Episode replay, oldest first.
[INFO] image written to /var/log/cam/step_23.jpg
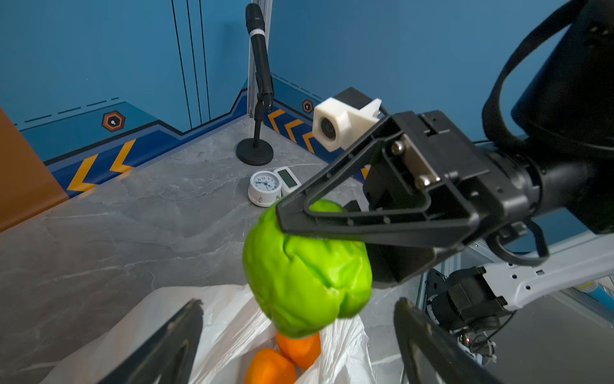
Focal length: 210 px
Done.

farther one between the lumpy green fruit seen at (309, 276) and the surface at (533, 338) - the surface at (533, 338)
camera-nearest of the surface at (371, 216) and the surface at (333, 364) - the surface at (371, 216)
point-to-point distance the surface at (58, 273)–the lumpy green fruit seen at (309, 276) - 50.8 cm
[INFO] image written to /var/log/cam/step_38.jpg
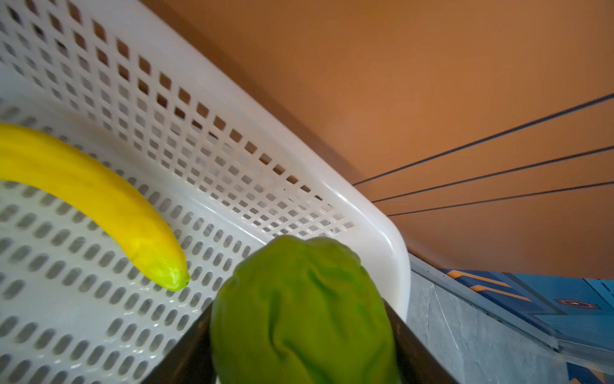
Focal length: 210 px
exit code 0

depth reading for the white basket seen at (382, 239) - 15.1 cm
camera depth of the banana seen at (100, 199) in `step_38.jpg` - 12.8 cm
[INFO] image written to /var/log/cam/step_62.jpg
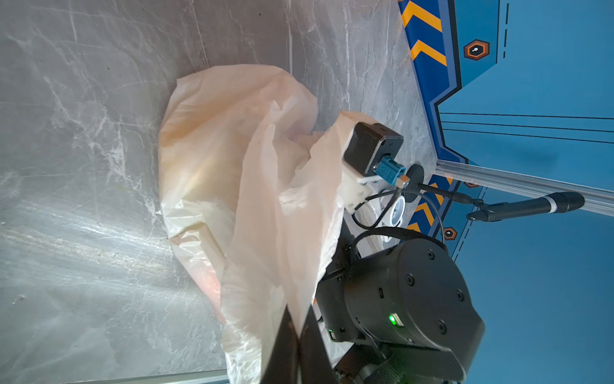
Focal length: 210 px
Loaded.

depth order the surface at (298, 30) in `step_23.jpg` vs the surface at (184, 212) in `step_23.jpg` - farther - the surface at (298, 30) in `step_23.jpg`
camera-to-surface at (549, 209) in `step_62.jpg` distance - 49.2 cm
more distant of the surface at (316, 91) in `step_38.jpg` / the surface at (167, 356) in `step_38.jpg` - the surface at (316, 91) in `step_38.jpg`
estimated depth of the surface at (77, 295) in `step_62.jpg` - 22.0 cm
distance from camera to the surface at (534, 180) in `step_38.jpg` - 14.8 cm
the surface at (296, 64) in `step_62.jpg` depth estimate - 30.9 cm
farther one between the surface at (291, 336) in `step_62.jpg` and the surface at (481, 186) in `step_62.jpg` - the surface at (481, 186) in `step_62.jpg`
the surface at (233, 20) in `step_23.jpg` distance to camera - 61.3 cm
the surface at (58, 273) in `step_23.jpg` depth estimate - 36.5 cm
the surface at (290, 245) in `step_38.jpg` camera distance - 7.5 cm
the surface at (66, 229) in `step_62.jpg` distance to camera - 20.1 cm
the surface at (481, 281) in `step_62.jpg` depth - 64.6 cm
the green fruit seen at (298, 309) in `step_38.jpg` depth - 6.3 cm
